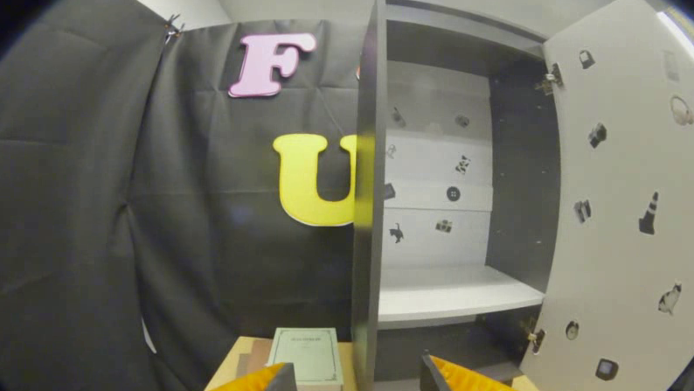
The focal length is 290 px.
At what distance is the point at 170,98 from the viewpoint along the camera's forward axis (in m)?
0.78

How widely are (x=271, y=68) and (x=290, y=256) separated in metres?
0.73

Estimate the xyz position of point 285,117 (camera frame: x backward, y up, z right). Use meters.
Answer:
(-0.860, 0.290, -0.199)

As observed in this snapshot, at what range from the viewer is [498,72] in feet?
2.04

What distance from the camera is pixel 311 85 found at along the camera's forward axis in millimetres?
881

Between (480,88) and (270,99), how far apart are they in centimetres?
65.8

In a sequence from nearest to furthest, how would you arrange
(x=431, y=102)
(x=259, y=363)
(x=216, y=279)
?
(x=259, y=363), (x=431, y=102), (x=216, y=279)

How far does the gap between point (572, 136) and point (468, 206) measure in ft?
1.23

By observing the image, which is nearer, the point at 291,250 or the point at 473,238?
the point at 473,238

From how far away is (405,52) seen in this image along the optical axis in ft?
2.01

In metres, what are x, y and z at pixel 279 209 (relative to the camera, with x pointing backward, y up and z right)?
(-0.832, -0.045, -0.207)

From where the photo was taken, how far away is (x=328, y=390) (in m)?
0.46

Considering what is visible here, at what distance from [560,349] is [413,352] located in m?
0.35

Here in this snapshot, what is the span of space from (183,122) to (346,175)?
1.942ft

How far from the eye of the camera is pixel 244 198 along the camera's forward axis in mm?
820

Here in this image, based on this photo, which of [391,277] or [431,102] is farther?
[431,102]

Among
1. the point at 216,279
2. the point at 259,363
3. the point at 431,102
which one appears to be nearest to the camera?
the point at 259,363

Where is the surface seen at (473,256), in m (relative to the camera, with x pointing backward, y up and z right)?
(-0.708, -0.188, 0.355)

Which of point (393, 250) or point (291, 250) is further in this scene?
point (291, 250)

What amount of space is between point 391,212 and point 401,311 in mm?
331

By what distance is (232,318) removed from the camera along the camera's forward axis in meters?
0.81

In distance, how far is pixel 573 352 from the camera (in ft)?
0.95

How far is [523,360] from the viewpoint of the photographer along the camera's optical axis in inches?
16.89
